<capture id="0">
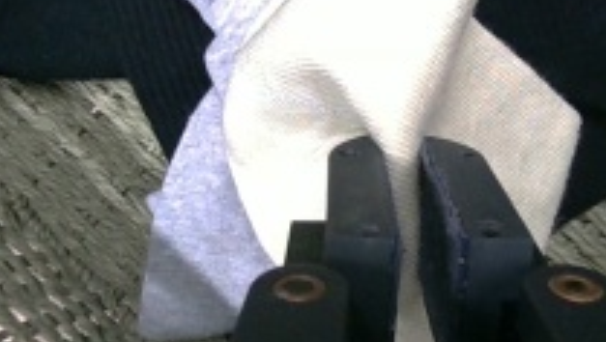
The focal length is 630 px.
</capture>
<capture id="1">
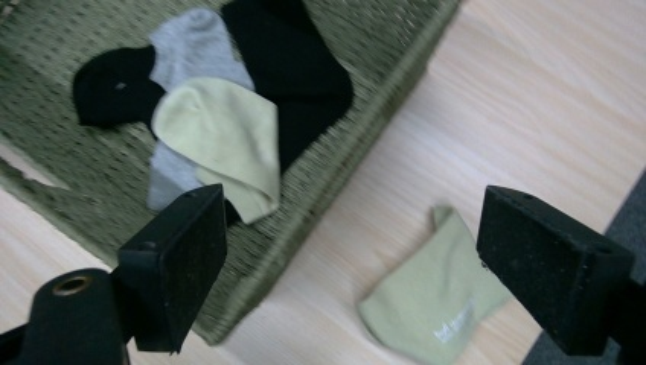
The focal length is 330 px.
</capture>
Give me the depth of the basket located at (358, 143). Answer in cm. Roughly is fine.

18

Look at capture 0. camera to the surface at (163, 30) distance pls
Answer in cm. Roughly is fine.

21

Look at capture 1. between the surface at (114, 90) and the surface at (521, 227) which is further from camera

surface at (114, 90)

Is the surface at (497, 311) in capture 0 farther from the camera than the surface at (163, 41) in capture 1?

no

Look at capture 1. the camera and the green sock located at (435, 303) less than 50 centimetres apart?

yes

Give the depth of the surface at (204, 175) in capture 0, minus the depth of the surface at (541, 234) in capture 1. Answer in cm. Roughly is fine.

13

